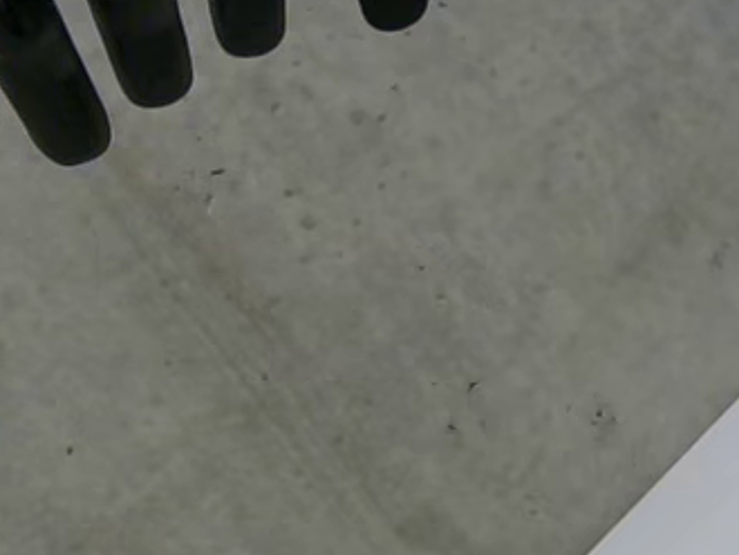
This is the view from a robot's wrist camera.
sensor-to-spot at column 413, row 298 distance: 28.3 inches.
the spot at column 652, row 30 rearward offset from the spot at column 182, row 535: 9.5 inches.
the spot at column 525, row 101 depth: 31.5 inches.
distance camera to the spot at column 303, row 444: 26.0 inches.
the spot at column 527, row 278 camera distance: 29.6 inches.
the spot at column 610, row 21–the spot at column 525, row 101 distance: 5.3 inches.
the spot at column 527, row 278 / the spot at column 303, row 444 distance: 9.5 inches.
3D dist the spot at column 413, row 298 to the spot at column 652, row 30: 15.0 inches.
